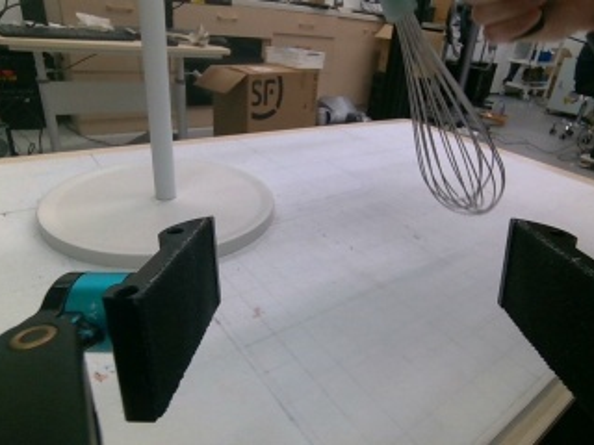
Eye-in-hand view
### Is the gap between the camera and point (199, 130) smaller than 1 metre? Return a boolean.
false

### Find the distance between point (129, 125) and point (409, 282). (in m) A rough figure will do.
roughly 2.7 metres

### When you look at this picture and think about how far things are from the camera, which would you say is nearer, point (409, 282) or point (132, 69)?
Pretty sure it's point (409, 282).

